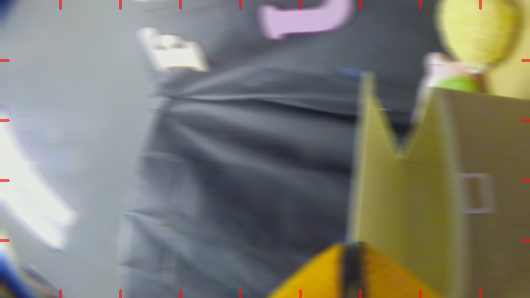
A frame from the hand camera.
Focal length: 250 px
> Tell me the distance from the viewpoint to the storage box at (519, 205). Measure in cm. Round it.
12 cm.
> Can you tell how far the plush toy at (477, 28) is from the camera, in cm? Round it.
22 cm.
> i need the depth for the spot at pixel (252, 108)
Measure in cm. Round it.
104 cm.
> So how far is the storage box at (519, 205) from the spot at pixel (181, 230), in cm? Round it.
103 cm.
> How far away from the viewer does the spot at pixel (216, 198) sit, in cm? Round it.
95 cm.
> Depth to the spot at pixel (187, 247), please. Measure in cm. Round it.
90 cm.
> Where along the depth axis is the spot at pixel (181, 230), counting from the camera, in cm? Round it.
94 cm.
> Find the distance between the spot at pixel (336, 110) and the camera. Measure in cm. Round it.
93 cm.
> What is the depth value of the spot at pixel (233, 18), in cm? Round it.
78 cm.
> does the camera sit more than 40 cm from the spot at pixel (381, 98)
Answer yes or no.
Yes.
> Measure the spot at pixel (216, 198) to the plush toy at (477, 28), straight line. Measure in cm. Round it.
96 cm.
